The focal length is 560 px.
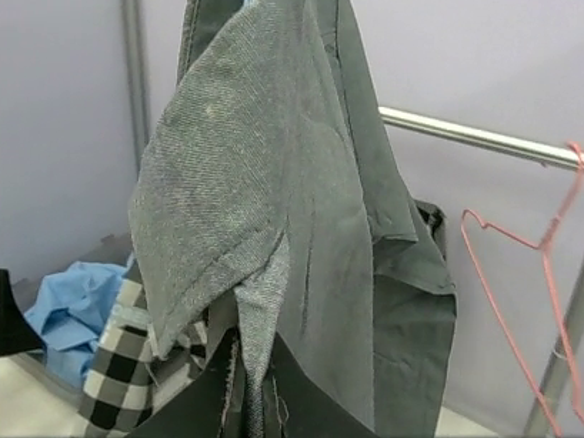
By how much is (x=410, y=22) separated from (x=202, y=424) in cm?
74.3

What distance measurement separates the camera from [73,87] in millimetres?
970

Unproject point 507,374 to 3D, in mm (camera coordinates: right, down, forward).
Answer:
(331, 240, 861)

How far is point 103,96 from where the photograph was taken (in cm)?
102.7

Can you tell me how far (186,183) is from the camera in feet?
0.399

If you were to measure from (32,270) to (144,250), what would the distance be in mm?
996

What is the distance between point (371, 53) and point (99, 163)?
56.8 centimetres

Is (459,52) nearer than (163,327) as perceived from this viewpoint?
No

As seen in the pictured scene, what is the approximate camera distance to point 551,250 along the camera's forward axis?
29.51 inches

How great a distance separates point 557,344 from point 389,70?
416mm

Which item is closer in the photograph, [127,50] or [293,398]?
[293,398]

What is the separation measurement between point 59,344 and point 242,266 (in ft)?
2.801

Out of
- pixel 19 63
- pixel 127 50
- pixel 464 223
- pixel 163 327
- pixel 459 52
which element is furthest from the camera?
pixel 127 50

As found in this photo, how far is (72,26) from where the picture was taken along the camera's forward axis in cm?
93.2

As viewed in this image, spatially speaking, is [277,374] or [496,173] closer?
[277,374]

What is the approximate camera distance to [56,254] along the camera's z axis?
1.049m

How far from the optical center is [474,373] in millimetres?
896

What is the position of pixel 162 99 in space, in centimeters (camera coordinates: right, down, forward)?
(-24.9, -22.8, 107.2)

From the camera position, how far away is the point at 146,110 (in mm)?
1103

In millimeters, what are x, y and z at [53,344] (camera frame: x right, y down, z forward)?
(-384, 202, 865)

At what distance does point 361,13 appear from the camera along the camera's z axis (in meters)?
0.779

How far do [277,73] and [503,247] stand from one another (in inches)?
28.75

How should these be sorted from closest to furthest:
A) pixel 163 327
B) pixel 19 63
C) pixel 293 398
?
pixel 293 398 < pixel 163 327 < pixel 19 63
